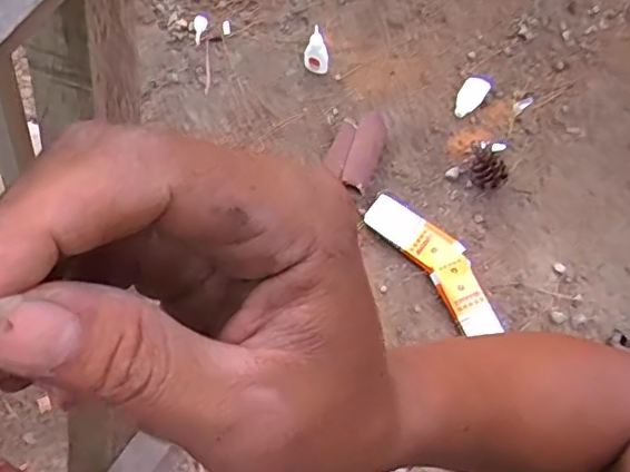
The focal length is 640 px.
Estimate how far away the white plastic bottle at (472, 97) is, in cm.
83.4
